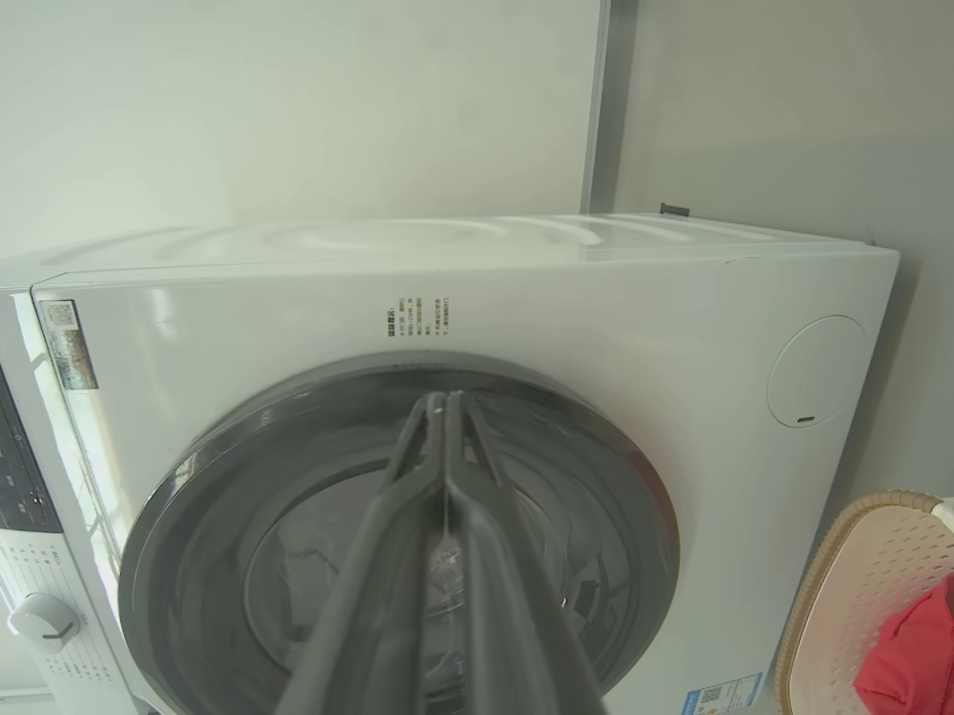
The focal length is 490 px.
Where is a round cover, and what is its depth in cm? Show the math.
Position in the image: (817, 370)
Endpoints: (800, 427), (837, 314)
Size in pixels = √((837 − 800)² + (427 − 314)²) = 119 px
True size ≈ 11.2 cm
Depth = focal length × true size / size in pixels = 490 × 11.2 / 119 = 46.1 cm
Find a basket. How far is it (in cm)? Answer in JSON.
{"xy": [835, 595], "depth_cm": 41.1}
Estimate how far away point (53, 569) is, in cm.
46.4
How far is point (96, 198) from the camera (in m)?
0.807
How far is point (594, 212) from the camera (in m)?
0.974
